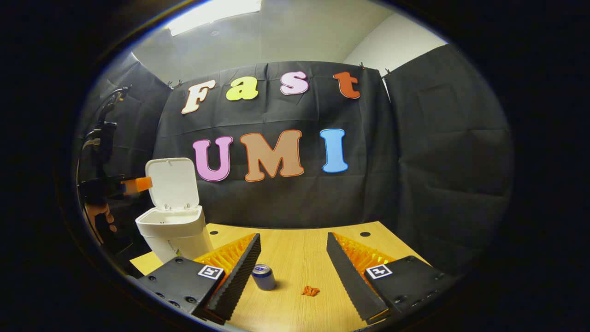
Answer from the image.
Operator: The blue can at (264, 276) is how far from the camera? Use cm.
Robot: 33.0 centimetres
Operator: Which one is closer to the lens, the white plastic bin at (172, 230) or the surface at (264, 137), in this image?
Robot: the white plastic bin at (172, 230)
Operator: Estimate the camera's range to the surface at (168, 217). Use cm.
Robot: 37.6 centimetres
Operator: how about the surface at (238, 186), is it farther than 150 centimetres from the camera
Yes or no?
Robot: no
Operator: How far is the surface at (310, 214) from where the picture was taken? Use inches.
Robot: 36.6 inches
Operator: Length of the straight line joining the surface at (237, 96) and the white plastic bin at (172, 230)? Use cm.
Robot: 100.5 centimetres
